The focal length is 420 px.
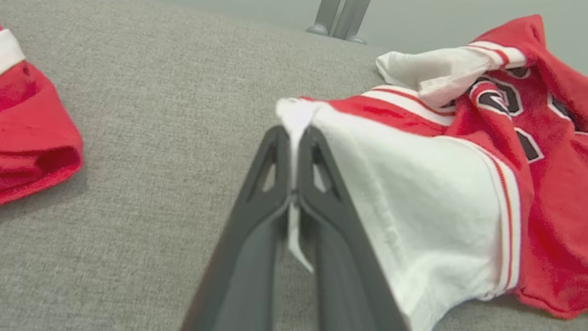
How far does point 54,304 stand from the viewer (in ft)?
0.517

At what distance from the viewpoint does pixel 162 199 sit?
19.9 centimetres

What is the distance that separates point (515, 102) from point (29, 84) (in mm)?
281

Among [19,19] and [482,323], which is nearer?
[482,323]

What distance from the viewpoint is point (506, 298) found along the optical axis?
0.696 ft

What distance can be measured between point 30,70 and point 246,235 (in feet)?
0.663

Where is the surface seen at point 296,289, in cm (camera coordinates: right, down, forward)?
(0.1, 5.3, 18.6)

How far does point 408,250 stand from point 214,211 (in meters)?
0.094

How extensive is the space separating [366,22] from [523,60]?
0.471 metres

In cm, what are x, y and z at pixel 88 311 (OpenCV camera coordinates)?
(-7.8, 5.5, 16.0)

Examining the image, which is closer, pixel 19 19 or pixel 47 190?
pixel 47 190

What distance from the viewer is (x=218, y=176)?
21.8 centimetres

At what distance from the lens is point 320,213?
0.256ft

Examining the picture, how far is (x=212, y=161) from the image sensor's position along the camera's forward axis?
0.735 feet

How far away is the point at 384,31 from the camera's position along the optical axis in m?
0.708

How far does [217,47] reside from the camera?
1.033 feet

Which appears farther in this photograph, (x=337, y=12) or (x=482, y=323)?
(x=337, y=12)

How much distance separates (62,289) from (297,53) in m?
0.248

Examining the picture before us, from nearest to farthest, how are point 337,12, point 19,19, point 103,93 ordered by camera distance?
point 103,93
point 19,19
point 337,12

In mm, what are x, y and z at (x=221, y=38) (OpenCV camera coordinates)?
(-59, -105, 329)

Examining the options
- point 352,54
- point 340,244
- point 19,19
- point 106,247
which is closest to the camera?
point 340,244

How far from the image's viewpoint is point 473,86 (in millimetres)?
259
